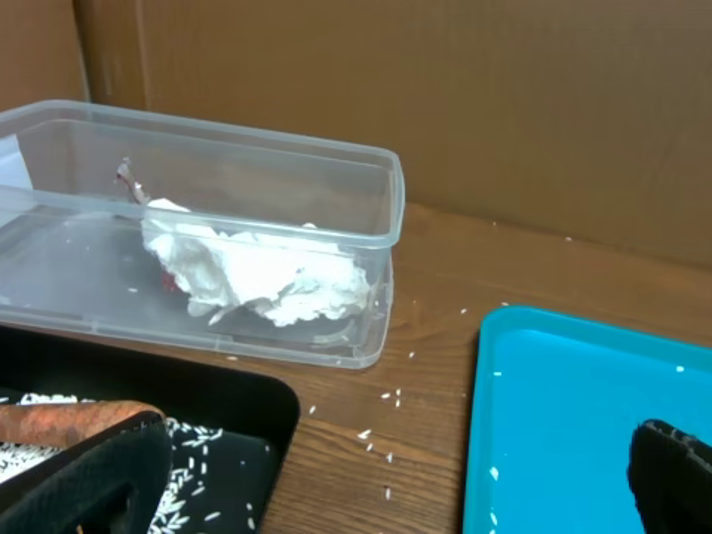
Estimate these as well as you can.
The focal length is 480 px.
Quick one: lateral offset from the jaws to the teal tray @ (549,416)? (in centimeters) Roughly is fine.
10cm right
What advance is still needed to bring the fingertips level with the teal tray @ (549,416)? (in centimeters) Roughly is fine.
18cm
